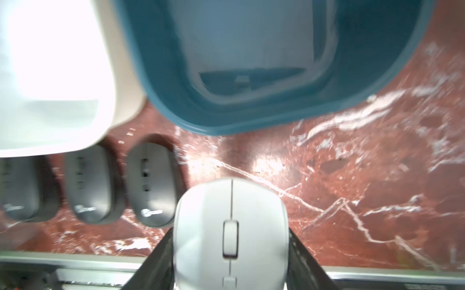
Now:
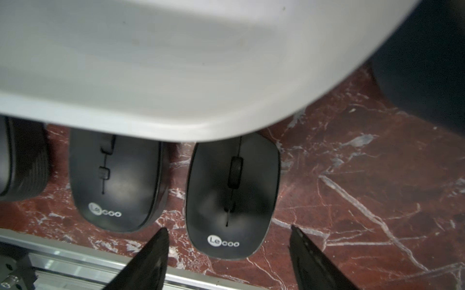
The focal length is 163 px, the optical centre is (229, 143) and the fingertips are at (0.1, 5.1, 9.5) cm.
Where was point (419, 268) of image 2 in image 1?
[316, 211]
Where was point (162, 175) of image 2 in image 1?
[114, 182]
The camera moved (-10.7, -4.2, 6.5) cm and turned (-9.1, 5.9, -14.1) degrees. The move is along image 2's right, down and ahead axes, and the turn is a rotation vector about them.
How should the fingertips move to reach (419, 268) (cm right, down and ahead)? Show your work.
Same point in image 1: (316, 211)
Lens distortion: small
With the camera's turn undone = (316, 211) rotated by (9.1, -5.9, 14.1) degrees = (277, 195)
Shift in x = 277 - 419 = -142 px
Pixels from centre = 277 - 229 = 48 px
Depth = (focal length × move right - pixels from centre × move ahead) / shift = (163 × (-10.7) - 48 × 6.5) / (-142) = (-1744.1 - 312) / (-142) = -2056.1 / (-142) = 14.5 cm
Right of the camera ≈ 17.0 cm
Down from the camera ≈ 10.4 cm
From the fingertips = (right, down, depth) - fingertips = (17.0, 10.4, 14.5) - (0.1, 5.1, 9.5) = (16.9, 5.3, 5.0) cm
Would the fingertips close on that exact spot? no
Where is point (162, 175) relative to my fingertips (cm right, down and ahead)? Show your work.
Same point in image 1: (114, 182)
Lens distortion: small
With the camera's turn undone = (114, 182) rotated by (9.1, -5.9, 14.1) degrees = (85, 125)
Shift in x = 85 - 162 = -77 px
Pixels from centre = 85 - 229 = -144 px
Depth = (focal length × move right - pixels from centre × move ahead) / shift = (163 × (-10.7) - (-144) × 6.5) / (-77) = (-1744.1 - (-936)) / (-77) = -808.1 / (-77) = 10.5 cm
Right of the camera = (x - centre x) × depth / focal length = (162 - 229) × 10.5 / 163 = -4.3 cm
Down from the camera = (y - centre y) × depth / focal length = (175 - 143) × 10.5 / 163 = 2.1 cm
From the fingertips = (right, down, depth) - fingertips = (-4.3, 2.1, 10.5) - (0.1, 5.1, 9.5) = (-4.4, -3.0, 1.0) cm
Would the fingertips close on that exact spot? no
